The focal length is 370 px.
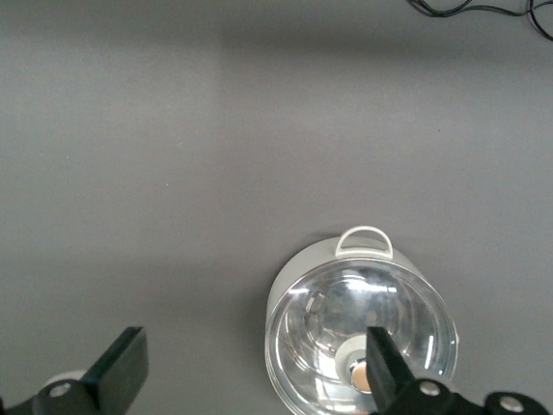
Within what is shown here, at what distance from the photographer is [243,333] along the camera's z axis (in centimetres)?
60.8

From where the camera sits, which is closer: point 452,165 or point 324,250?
point 324,250

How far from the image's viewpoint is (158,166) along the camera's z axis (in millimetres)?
578

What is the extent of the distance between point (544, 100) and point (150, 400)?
0.785 m

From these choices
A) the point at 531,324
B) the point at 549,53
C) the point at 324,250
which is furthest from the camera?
the point at 531,324

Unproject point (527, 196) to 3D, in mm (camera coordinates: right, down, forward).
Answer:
(384, -17, 569)

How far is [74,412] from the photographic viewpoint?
93mm

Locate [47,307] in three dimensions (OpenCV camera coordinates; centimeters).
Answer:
(-37.9, 16.6, 61.1)

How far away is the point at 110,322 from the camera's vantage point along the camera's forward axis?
2.006 feet

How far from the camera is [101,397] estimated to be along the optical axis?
0.376ft

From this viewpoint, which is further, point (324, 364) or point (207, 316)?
point (207, 316)

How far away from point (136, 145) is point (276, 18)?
284mm

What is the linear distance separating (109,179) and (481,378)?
2.230ft

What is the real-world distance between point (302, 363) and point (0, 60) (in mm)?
645

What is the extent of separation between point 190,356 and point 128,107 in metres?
0.412

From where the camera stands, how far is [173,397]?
0.625 meters

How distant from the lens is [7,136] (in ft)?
1.898

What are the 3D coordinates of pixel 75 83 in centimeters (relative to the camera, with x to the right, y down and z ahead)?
(-30.8, -19.0, 56.6)

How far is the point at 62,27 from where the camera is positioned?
0.557m

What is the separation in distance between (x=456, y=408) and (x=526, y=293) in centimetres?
60.5

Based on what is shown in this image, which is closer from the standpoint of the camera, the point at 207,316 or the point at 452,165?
the point at 452,165

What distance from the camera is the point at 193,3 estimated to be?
54.9 cm

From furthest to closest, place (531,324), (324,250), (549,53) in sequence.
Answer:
(531,324) > (549,53) > (324,250)
